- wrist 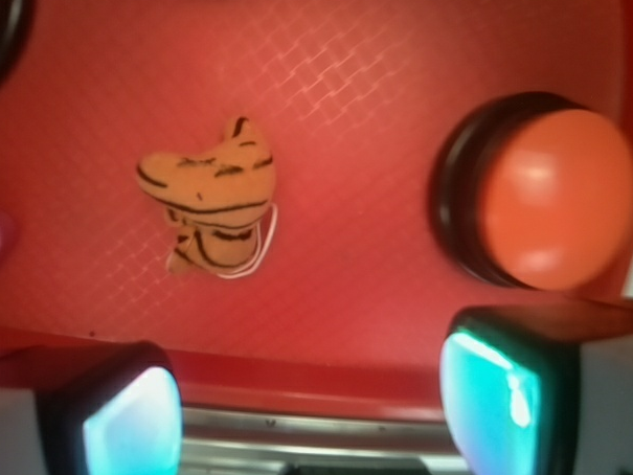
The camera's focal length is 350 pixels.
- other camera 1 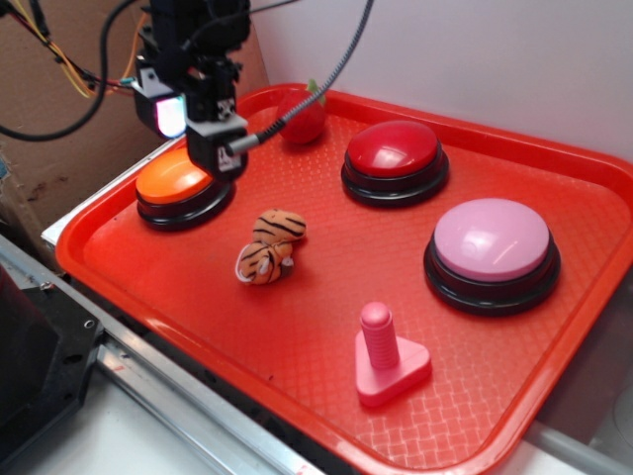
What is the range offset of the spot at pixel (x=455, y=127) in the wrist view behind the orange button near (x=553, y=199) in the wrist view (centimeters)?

2.4 cm, approximately.

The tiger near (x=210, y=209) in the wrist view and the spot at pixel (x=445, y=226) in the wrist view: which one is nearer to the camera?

Going with the tiger near (x=210, y=209) in the wrist view.

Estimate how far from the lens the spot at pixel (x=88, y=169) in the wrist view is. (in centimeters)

Somewhere near 13.8 cm.

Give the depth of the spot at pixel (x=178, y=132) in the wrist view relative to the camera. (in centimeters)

The spot at pixel (x=178, y=132) in the wrist view sits about 13.8 cm away.

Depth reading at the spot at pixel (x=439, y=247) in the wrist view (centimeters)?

About 15.8 cm from the camera.

